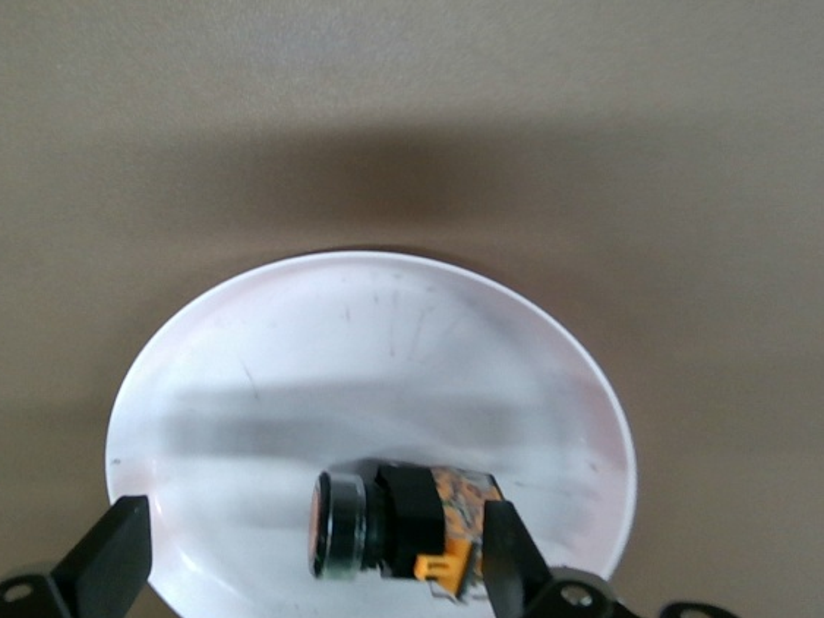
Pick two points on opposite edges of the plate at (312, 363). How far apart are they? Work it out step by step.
Real size ≈ 18.1 cm
Opposite edges: (106, 453), (633, 453)
Size in the image = 633 - 106 = 527 px
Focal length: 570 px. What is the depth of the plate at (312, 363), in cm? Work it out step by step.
Depth = focal length · real size / size in the image = 570 · 18.1 / 527 = 19.6 cm
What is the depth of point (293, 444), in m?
0.21
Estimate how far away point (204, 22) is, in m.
0.17
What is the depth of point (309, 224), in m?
0.19
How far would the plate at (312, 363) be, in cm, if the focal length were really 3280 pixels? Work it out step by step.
Depth = focal length · real size / size in the image = 3280 · 18.1 / 527 = 112.7 cm
